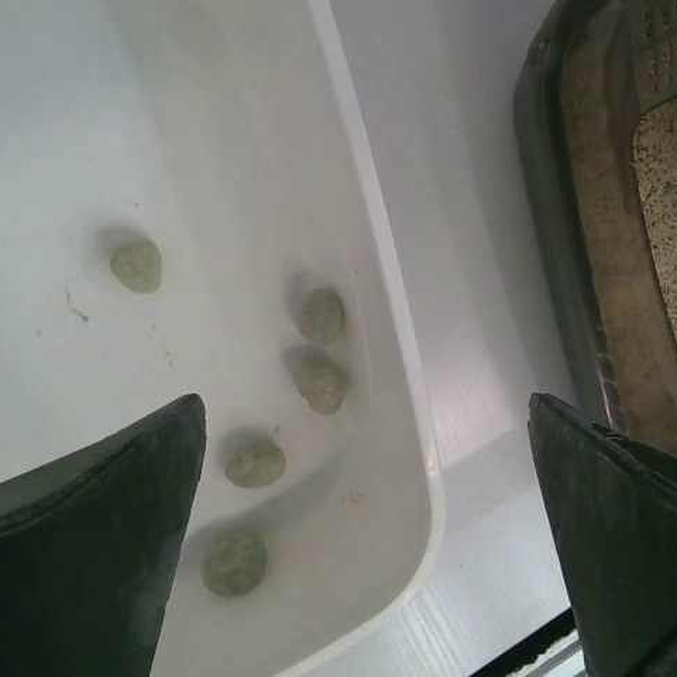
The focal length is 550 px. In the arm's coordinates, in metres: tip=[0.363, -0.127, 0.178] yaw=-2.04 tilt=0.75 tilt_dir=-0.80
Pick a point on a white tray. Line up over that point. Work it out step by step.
White tray: pixel (189, 123)
Going straight down, the gripper lands at: (283, 325)
Offset right in the image ≈ -0.044 m
Offset up in the image ≈ 0.104 m
Image right, in the arm's axes = (cos(yaw), sin(yaw)) = (cos(-2.04), sin(-2.04)) = (-0.452, -0.892)
Image up, in the arm's axes = (-sin(yaw), cos(yaw)) = (0.892, -0.452)
Move = offset right × image right + offset up × image up = -0.044 × (-0.452, -0.892) + 0.104 × (0.892, -0.452) = (0.113, -0.008) m
New position = tip + move = (0.363, -0.127) + (0.113, -0.008) = (0.476, -0.135) m
Length of the move = √(0.113² + (-0.008)²) = 0.113 m
Lined up before the move (within 0.02 m)? 0.113 ≥ 0.02, so no
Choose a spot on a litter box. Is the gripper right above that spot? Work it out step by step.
Litter box: pixel (605, 62)
Going straight down, the gripper lands at: (283, 325)
Offset right in the image ≈ 0.138 m
Offset up in the image ≈ 0.124 m
Image right, in the arm's axes = (cos(yaw), sin(yaw)) = (cos(-2.04), sin(-2.04)) = (-0.452, -0.892)
Image up, in the arm's axes = (-sin(yaw), cos(yaw)) = (0.892, -0.452)
Move = offset right × image right + offset up × image up = 0.138 × (-0.452, -0.892) + 0.124 × (0.892, -0.452) = (0.048, -0.179) m
New position = tip + move = (0.363, -0.127) + (0.048, -0.179) = (0.411, -0.306) m
Length of the move = √(0.048² + (-0.179)²) = 0.185 m
Lined up (within 0.02 m)? 0.185 ≥ 0.02, so no
